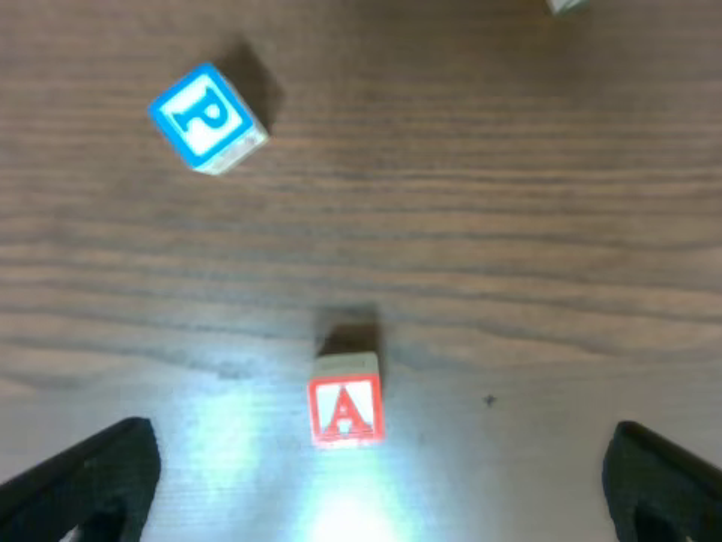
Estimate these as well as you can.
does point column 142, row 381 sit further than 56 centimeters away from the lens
Nope
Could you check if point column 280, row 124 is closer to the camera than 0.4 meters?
Yep
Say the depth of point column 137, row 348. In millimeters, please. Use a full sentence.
Point column 137, row 348 appears at a camera distance of 228 millimeters.
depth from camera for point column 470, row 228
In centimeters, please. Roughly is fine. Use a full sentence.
In this image, the depth of point column 470, row 228 is roughly 22 centimeters.
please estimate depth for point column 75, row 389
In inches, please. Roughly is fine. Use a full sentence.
From where the picture was taken, point column 75, row 389 is about 9 inches away.
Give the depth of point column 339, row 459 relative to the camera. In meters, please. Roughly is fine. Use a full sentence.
Point column 339, row 459 has a depth from the camera of 0.24 meters.
